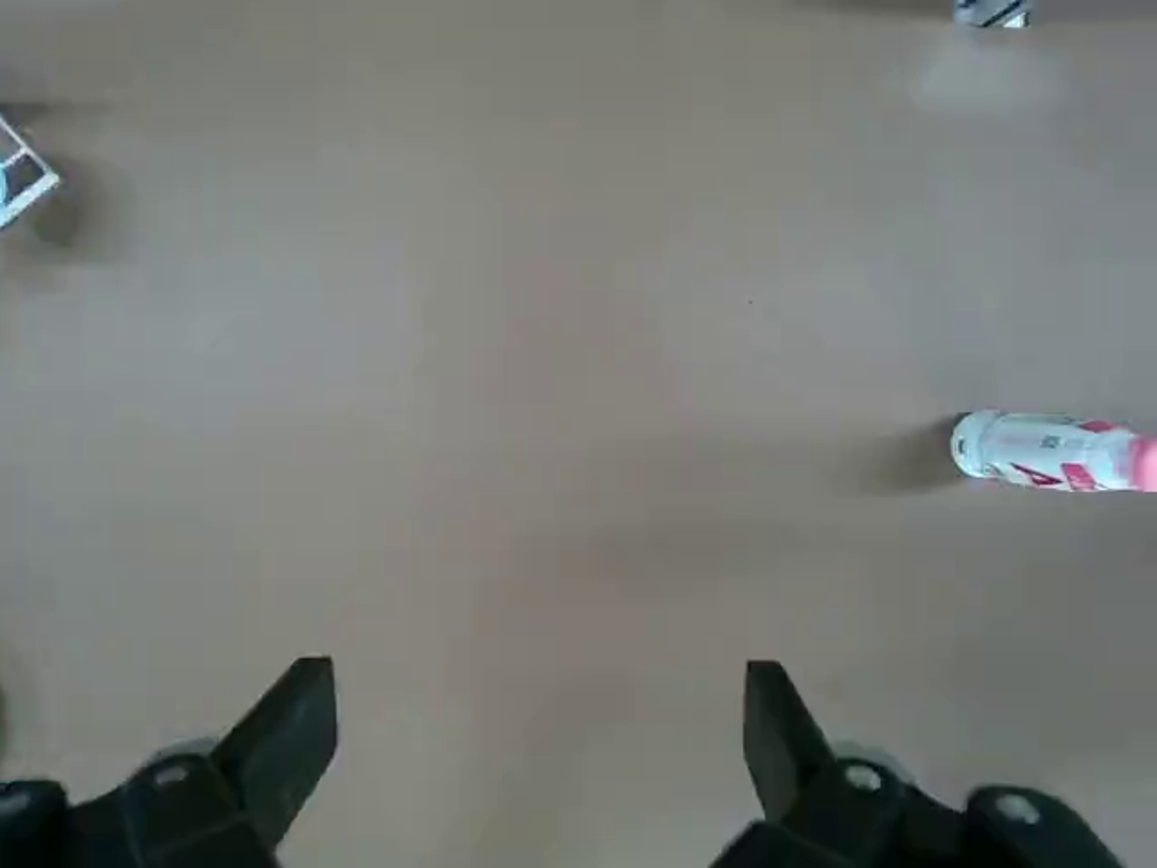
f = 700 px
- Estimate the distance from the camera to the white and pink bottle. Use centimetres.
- about 56.7 centimeters
